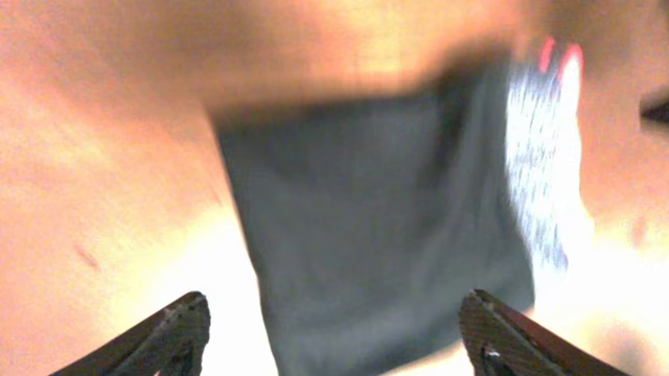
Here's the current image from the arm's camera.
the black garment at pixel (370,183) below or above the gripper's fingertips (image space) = above
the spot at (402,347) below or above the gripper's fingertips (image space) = below
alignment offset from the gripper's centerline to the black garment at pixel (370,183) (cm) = 2.5 right, then 3.6 down
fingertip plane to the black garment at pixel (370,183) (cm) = 15.9
